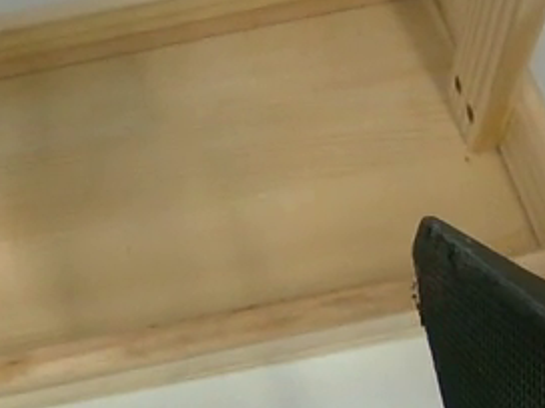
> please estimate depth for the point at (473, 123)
The point at (473, 123) lies at roughly 45.1 cm from the camera.
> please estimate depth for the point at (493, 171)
The point at (493, 171) lies at roughly 46.4 cm from the camera.
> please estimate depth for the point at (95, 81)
The point at (95, 81) lies at roughly 50.6 cm from the camera.
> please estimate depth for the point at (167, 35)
The point at (167, 35) lies at roughly 50.6 cm from the camera.
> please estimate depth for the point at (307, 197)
The point at (307, 197) lies at roughly 46.2 cm from the camera.
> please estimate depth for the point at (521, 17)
The point at (521, 17) lies at roughly 35.9 cm from the camera.
